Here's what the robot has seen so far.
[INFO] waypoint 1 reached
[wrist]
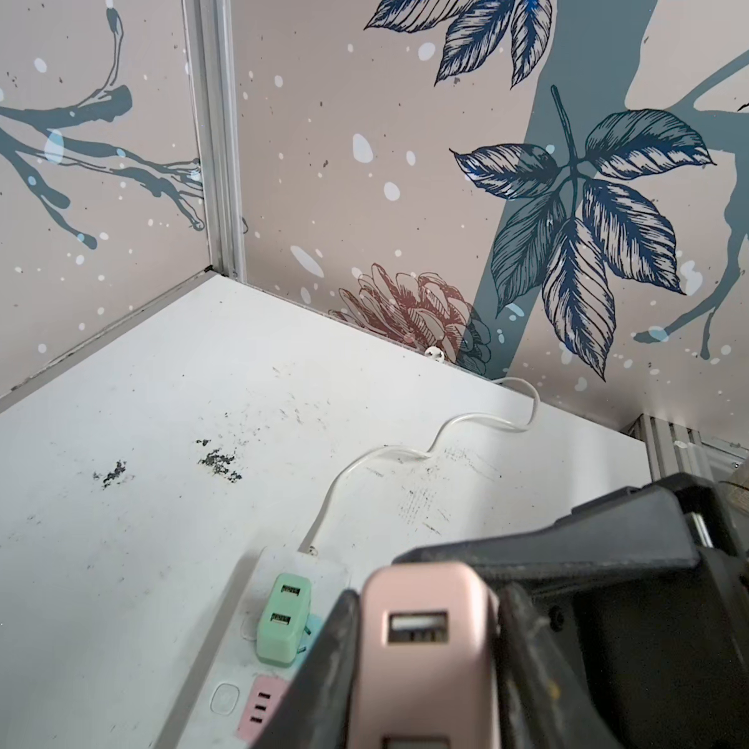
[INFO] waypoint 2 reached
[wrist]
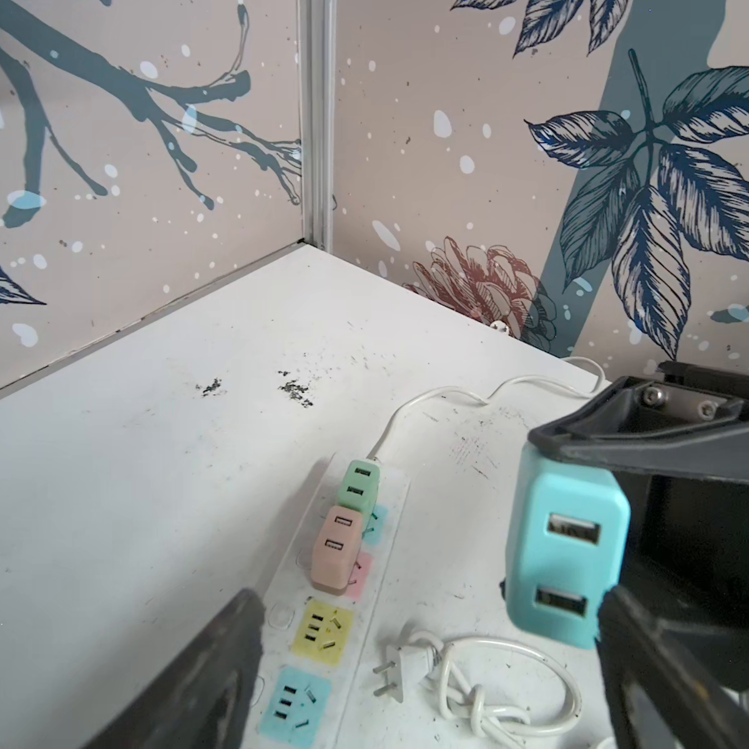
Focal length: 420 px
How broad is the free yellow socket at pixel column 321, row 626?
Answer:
0.034m.
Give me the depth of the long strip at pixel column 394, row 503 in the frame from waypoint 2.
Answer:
0.377m.
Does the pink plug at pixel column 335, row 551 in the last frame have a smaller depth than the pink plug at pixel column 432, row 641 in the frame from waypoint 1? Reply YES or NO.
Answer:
NO.
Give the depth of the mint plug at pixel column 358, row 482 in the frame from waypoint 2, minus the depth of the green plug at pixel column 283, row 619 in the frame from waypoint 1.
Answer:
0.053m.
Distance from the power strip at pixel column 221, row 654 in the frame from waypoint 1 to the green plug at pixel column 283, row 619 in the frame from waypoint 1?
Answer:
0.061m.
